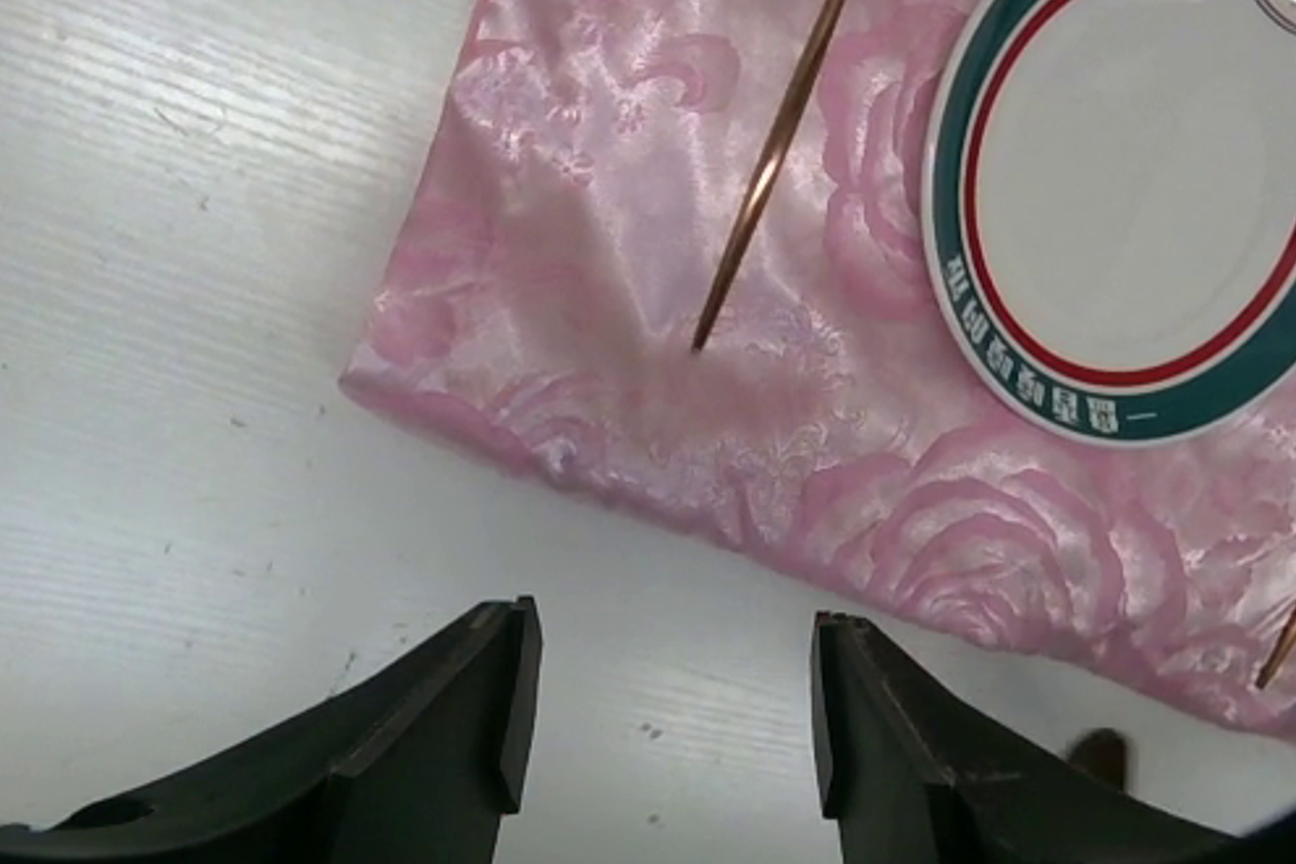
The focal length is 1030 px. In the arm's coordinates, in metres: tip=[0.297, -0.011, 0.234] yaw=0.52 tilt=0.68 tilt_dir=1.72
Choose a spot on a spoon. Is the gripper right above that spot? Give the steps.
Spoon: at (794, 100)
Where the gripper would land: (522, 415)
Gap right in the image ~ 0.096 m
Gap up in the image ~ 0.102 m
Image right, in the arm's axes = (cos(yaw), sin(yaw)) = (cos(0.52), sin(0.52)) = (0.868, 0.497)
Image up, in the arm's axes = (-sin(yaw), cos(yaw)) = (-0.497, 0.868)
Move = gap right * image right + gap up * image up = 0.096 * (0.868, 0.497) + 0.102 * (-0.497, 0.868) = (0.033, 0.136) m
New position = tip + move = (0.297, -0.011) + (0.033, 0.136) = (0.330, 0.125) m
Distance to move = sqrt(0.033**2 + 0.136**2) = 0.140 m
Lined up (within 0.02 m)? 0.140 >= 0.02, so no
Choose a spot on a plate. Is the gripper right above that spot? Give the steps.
Plate: at (1161, 153)
Where the gripper would land: (522, 415)
Gap right in the image ~ 0.246 m
Gap up in the image ~ 0.090 m
Image right, in the arm's axes = (cos(yaw), sin(yaw)) = (cos(0.52), sin(0.52)) = (0.868, 0.497)
Image up, in the arm's axes = (-sin(yaw), cos(yaw)) = (-0.497, 0.868)
Move = gap right * image right + gap up * image up = 0.246 * (0.868, 0.497) + 0.090 * (-0.497, 0.868) = (0.169, 0.200) m
New position = tip + move = (0.297, -0.011) + (0.169, 0.200) = (0.466, 0.189) m
Distance to move = sqrt(0.169**2 + 0.200**2) = 0.262 m
Lined up (within 0.02 m)? 0.262 >= 0.02, so no
